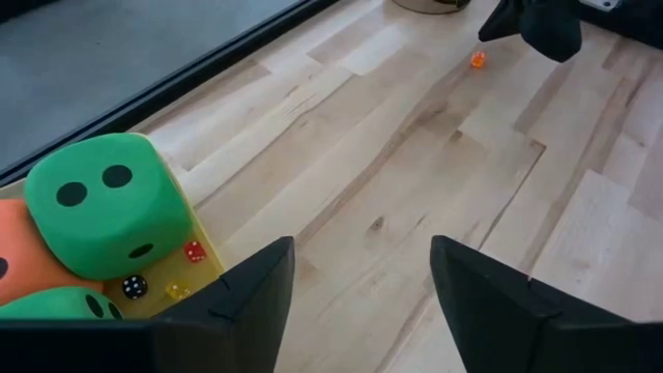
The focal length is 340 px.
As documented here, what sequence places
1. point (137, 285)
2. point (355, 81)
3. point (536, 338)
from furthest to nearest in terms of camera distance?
point (355, 81), point (137, 285), point (536, 338)

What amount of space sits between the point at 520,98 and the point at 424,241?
237mm

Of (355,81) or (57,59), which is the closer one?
(355,81)

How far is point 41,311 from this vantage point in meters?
0.180

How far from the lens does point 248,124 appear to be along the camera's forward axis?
0.372 meters

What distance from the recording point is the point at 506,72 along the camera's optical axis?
0.431 m

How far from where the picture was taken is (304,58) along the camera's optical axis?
43.7 cm

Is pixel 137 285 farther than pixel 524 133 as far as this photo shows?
No

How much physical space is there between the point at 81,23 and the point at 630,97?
2.624 m

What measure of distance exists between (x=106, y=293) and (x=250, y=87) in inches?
10.31

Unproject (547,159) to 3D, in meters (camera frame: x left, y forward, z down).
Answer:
(-0.227, 0.354, -0.032)

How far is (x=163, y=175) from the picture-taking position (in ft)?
0.757

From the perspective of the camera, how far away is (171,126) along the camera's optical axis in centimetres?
36.8

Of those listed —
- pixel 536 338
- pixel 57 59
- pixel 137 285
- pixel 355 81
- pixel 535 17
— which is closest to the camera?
pixel 536 338

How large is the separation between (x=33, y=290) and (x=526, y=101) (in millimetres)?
487

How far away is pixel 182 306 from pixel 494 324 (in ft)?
0.211

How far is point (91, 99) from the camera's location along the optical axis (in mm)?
1654

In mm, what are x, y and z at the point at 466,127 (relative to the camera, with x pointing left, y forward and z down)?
(-149, 376, -69)

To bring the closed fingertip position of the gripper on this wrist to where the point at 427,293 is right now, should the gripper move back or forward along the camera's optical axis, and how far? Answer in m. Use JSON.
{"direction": "forward", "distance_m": 0.166}

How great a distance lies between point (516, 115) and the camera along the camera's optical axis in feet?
1.273

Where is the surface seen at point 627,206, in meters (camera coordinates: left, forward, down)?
(-0.286, 0.324, 0.017)

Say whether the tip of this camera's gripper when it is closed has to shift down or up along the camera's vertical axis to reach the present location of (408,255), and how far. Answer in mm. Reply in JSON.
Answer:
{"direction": "down", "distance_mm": 39}

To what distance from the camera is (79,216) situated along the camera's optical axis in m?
0.207

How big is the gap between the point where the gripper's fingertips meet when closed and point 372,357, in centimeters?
17.6

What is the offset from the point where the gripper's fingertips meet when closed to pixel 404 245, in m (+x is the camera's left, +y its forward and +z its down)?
(-0.052, 0.188, 0.030)

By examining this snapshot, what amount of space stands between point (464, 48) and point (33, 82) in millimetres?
2172
